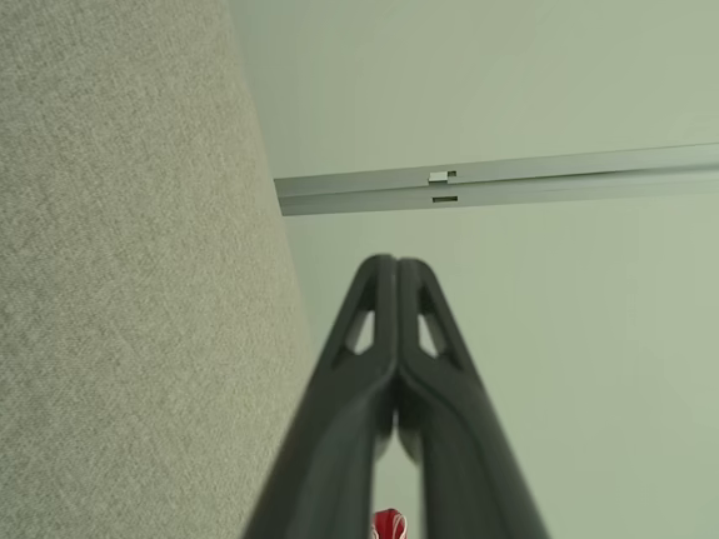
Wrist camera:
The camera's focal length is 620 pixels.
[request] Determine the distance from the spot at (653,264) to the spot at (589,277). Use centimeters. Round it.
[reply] around 9 centimeters
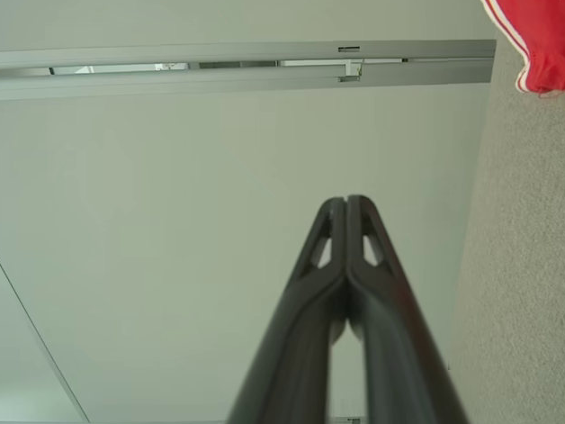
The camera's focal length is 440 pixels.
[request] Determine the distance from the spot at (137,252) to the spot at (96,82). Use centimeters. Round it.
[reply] around 26 centimeters
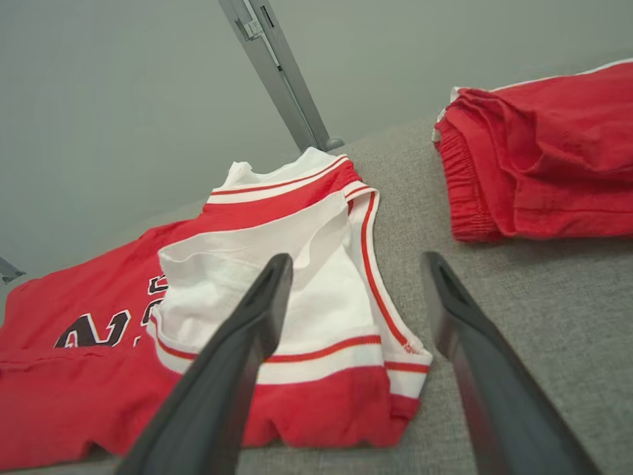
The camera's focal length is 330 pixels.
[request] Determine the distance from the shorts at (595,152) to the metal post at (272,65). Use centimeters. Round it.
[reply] around 58 centimeters
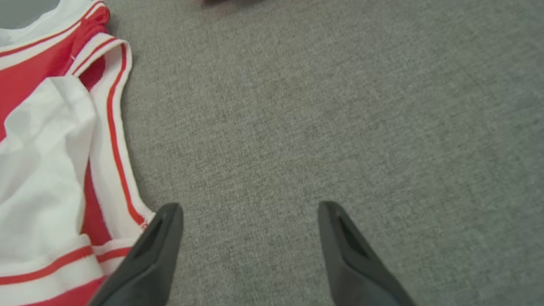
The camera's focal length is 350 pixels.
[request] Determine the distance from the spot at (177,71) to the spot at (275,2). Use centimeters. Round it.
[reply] around 7 centimeters
